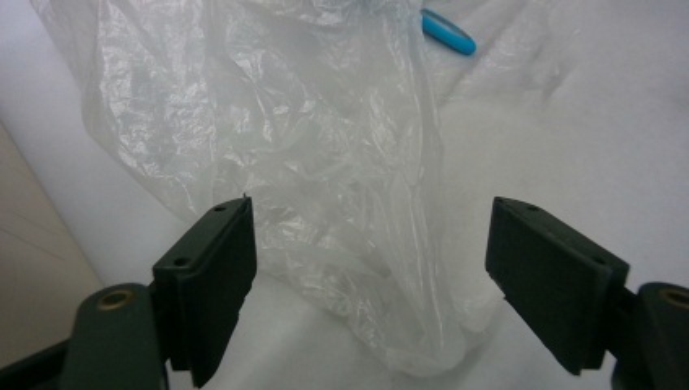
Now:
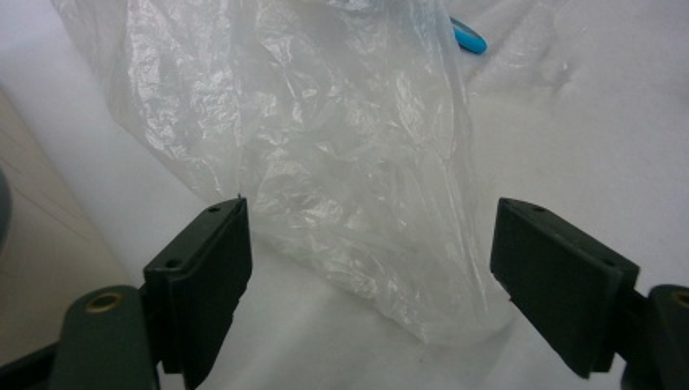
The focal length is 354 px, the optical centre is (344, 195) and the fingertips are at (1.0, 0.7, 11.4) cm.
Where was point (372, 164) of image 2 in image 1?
[344, 184]
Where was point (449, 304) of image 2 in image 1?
[415, 329]
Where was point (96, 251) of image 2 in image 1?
[73, 267]
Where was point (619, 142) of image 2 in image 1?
[609, 151]
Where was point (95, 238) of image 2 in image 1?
[73, 251]
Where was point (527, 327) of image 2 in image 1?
[500, 343]
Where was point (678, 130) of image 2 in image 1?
[671, 138]
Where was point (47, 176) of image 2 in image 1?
[23, 187]
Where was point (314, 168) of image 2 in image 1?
[285, 187]
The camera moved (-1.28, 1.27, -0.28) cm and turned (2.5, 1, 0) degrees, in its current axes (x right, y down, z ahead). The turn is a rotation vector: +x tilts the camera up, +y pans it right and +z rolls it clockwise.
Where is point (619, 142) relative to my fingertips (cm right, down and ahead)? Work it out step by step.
In image 1: (609, 151)
Lens distortion: small
Corrected for the turn = (609, 151) rotated by (-2.5, -1, 0) degrees = (598, 167)
Parallax in y = 167 - 142 = 25 px
Pixels from centre = 167 - 195 = -28 px
Depth = (focal length * move down - pixels from centre * move ahead) / parallax = (354 * 1.27 - (-28) * (-0.28)) / 25 = (449.58 - 7.84) / 25 = 441.74 / 25 = 17.7 cm
Right of the camera ~ 14.0 cm
Down from the camera ~ -2.7 cm
Offset = (right, down, depth) - fingertips = (14.0, -2.7, 17.7) - (1.0, 0.7, 11.4) = (13.0, -3.4, 6.3) cm
Is that point where the fingertips would close? no
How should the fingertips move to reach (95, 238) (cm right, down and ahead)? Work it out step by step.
In image 1: (73, 251)
Lens distortion: small
Corrected for the turn = (73, 251) rotated by (-2.5, -1, 0) degrees = (61, 268)
Parallax in x = 61 - 95 = -34 px
Pixels from centre = 61 - 344 = -283 px
Depth = (focal length * move right - pixels from centre * move ahead) / parallax = (354 * (-1.28) - (-283) * (-0.28)) / (-34) = (-453.12 - 79.24) / (-34) = -532.36 / (-34) = 15.7 cm
Right of the camera = (x - centre x) * depth / focal length = (95 - 344) * 15.7 / 354 = -11.0 cm
Down from the camera = (y - centre y) * depth / focal length = (238 - 195) * 15.7 / 354 = 1.9 cm
Offset = (right, down, depth) - fingertips = (-11.0, 1.9, 15.7) - (1.0, 0.7, 11.4) = (-12.0, 1.2, 4.3) cm
Is that point where the fingertips would close? no
